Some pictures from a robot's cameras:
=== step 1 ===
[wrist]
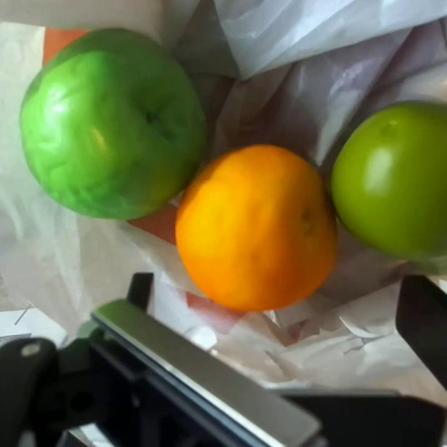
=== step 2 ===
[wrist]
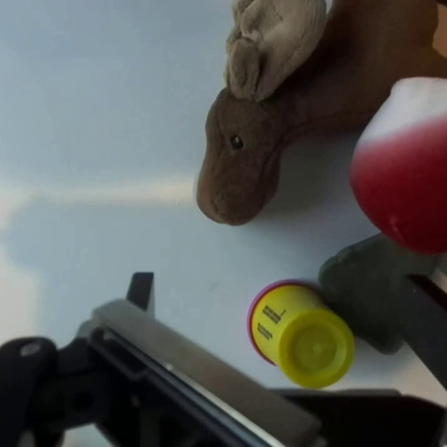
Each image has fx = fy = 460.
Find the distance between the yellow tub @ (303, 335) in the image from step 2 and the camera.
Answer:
approximately 218 millimetres
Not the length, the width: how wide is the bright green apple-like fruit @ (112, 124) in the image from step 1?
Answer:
approximately 66 millimetres
